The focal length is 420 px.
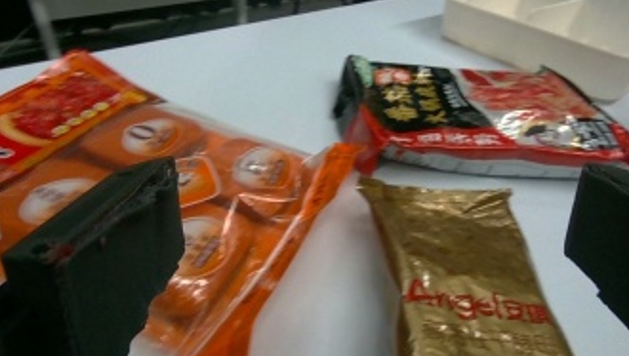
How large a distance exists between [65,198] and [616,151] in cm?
33.4

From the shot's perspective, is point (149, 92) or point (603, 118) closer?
point (603, 118)

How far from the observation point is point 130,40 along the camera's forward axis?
1942 mm

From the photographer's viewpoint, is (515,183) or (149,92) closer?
(515,183)

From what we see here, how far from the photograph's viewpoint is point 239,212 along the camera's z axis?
0.219 meters

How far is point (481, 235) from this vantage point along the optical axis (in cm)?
21.1

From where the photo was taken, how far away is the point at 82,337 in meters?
0.062

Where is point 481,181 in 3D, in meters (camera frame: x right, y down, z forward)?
(0.117, 0.003, 0.284)

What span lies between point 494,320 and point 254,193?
0.440 feet

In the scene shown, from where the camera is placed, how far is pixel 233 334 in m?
0.179

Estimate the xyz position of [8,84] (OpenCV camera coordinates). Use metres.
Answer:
(-0.250, -0.077, 0.348)

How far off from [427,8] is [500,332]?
0.537 m

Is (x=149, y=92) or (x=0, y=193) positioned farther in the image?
(x=149, y=92)

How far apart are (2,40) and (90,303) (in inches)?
87.88

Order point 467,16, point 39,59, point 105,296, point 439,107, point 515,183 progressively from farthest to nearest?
point 39,59 → point 467,16 → point 439,107 → point 515,183 → point 105,296

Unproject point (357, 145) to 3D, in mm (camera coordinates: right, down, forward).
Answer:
(28, -21, 266)

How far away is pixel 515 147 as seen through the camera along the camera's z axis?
277 millimetres

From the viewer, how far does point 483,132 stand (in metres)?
0.294

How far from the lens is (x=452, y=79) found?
1.170 ft

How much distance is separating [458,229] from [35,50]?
2.065m

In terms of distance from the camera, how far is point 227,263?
7.79 inches

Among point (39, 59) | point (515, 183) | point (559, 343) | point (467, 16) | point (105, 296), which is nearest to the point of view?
point (105, 296)

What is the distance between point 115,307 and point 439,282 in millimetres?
139
